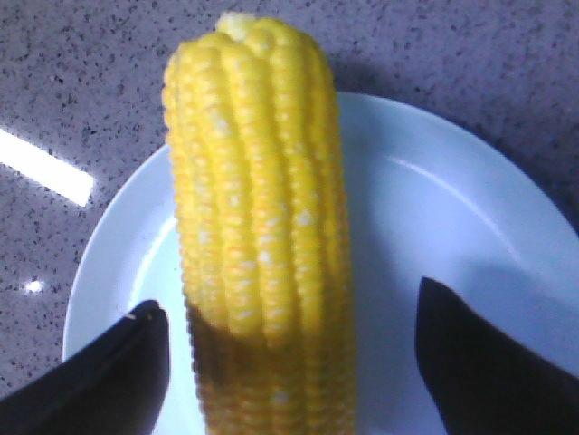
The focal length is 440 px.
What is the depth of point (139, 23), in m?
0.203
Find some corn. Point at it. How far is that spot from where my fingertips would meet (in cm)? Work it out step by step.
Where the fingertips would meet: pixel (298, 329), depth ~ 11.7 cm
Corn: pixel (250, 94), depth ~ 11.0 cm
Forward = object depth - fingertip depth = 11.0 - 11.7 = -0.7 cm
Right of the fingertips ~ -1.2 cm
Down from the fingertips ~ -6.0 cm
Total distance = sqrt(forward**2 + right**2 + down**2) = sqrt((-0.7)**2 + (-1.2)**2 + (-6.0)**2) = 6.2 cm
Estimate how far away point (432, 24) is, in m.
0.161
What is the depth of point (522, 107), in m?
0.149
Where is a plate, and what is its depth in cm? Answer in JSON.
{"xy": [443, 208], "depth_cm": 14.8}
